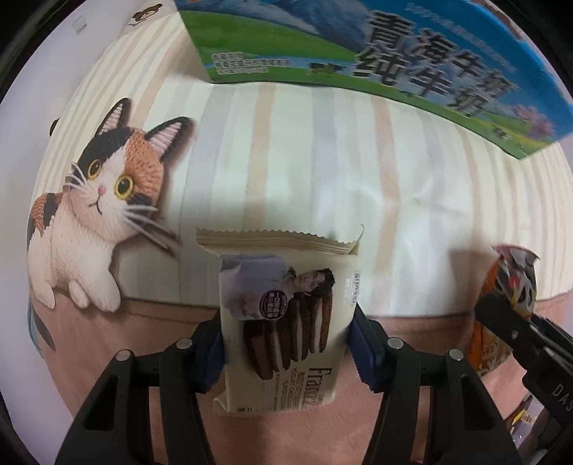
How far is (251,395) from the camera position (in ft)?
0.29

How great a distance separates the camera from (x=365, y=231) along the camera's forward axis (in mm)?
131

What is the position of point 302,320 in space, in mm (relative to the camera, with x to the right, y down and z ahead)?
(6, 32, 82)

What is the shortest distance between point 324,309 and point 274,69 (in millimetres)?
156

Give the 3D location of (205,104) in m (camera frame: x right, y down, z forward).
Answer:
(-0.058, -0.096, 0.130)

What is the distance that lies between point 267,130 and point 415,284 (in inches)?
5.64

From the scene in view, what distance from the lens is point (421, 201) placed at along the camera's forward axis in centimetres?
13.2

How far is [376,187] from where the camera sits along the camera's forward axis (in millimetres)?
133

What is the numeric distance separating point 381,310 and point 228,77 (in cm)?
19.8

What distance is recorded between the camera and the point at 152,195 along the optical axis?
12.4 centimetres

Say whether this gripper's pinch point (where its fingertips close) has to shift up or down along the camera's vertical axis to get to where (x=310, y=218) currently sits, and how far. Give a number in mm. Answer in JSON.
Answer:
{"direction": "up", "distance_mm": 47}

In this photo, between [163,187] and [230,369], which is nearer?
[230,369]

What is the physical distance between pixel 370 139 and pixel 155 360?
0.572ft

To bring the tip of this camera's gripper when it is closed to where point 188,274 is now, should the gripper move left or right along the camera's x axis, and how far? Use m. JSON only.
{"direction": "left", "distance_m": 0.060}

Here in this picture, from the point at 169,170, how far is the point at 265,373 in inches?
5.18

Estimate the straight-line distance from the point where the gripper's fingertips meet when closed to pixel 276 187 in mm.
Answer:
67

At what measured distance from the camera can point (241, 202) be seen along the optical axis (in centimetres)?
12.9

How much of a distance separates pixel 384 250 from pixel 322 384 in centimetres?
8.8

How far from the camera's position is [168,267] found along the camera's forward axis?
0.12 metres

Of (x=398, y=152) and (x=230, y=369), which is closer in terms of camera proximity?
(x=230, y=369)

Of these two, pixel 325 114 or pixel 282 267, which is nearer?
pixel 282 267

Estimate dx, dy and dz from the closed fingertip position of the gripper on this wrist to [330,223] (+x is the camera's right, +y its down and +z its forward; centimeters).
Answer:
(2.6, -4.4, 0.0)

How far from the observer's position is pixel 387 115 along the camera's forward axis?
13.7cm

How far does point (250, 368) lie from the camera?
0.272ft

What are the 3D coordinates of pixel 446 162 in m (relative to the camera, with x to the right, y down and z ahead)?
(0.127, -0.061, 0.134)
